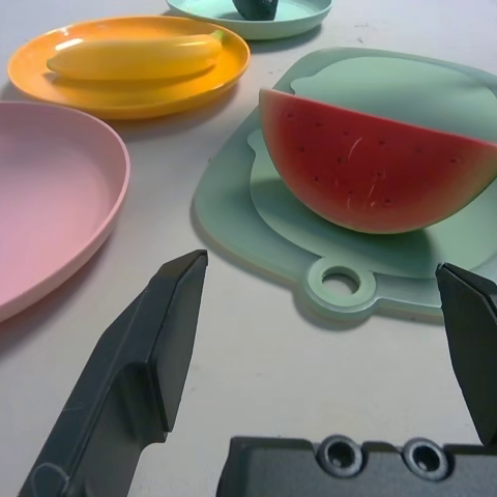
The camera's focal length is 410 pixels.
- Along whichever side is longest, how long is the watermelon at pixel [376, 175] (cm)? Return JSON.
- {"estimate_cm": 11.5}
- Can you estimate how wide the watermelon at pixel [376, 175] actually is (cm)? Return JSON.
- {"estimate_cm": 6.1}
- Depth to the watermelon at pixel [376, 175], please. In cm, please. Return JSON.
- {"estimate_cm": 21.3}
